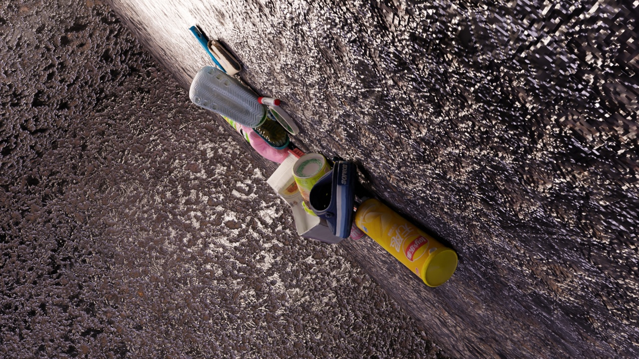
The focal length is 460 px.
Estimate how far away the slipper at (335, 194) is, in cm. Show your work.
Edge pixels: (340, 159), (334, 235)
Real size across the line of sight: about 15.0 cm
Apparent size = sqrt((340 - 334)^2 + (235 - 159)^2) = 76 px
Depth = focal length * real size / apparent size = 460 * 15.0 / 76 = 90.8 cm
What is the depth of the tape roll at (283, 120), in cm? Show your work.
Edge pixels: (271, 105), (298, 134)
Real size across the line of sight: about 8.7 cm
Apparent size = sqrt((298 - 271)^2 + (134 - 105)^2) = 40 px
Depth = focal length * real size / apparent size = 460 * 8.7 / 40 = 100.0 cm
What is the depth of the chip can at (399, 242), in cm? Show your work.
Edge pixels: (356, 209), (453, 274)
Real size across the line of sight: about 21.0 cm
Apparent size = sqrt((453 - 356)^2 + (274 - 209)^2) = 117 px
Depth = focal length * real size / apparent size = 460 * 21.0 / 117 = 82.6 cm
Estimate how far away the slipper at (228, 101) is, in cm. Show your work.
Edge pixels: (193, 79), (265, 115)
Real size across the line of sight: about 20.0 cm
Apparent size = sqrt((265 - 193)^2 + (115 - 79)^2) = 80 px
Depth = focal length * real size / apparent size = 460 * 20.0 / 80 = 115.0 cm
